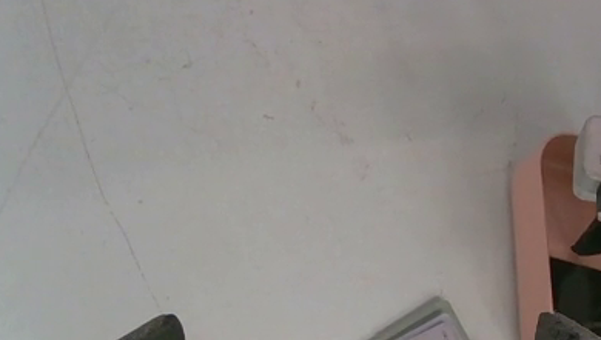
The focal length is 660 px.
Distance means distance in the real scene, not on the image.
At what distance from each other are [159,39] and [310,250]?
17.4cm

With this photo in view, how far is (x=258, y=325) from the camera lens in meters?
0.400

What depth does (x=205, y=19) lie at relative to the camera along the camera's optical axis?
19.04 inches

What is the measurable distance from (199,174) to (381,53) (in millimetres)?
179

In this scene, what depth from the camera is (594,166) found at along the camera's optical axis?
1.085 feet

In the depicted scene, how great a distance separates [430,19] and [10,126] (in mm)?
325

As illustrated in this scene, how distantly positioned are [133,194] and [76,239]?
1.69 inches

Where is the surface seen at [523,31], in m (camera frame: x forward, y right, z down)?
(0.579, 0.195, -0.121)

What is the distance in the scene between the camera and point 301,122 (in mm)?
471

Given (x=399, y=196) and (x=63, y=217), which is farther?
(x=399, y=196)

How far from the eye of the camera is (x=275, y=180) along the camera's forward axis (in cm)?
44.5

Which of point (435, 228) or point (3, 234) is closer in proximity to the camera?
point (3, 234)

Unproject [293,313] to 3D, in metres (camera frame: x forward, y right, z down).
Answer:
(0.410, -0.004, 0.090)

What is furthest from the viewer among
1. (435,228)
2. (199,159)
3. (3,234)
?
(435,228)

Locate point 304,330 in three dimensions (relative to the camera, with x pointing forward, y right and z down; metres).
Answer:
(0.407, 0.003, 0.100)

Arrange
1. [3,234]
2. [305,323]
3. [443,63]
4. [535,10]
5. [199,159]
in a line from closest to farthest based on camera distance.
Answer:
[3,234], [305,323], [199,159], [443,63], [535,10]

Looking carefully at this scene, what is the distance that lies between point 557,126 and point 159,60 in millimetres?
321

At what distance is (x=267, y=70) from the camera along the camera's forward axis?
481mm

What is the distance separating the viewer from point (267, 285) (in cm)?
41.3

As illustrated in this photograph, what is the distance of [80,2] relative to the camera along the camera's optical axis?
45.9 cm

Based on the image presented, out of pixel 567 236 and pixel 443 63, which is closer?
pixel 567 236

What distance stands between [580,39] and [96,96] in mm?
422

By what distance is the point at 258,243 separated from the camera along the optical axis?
42.3cm
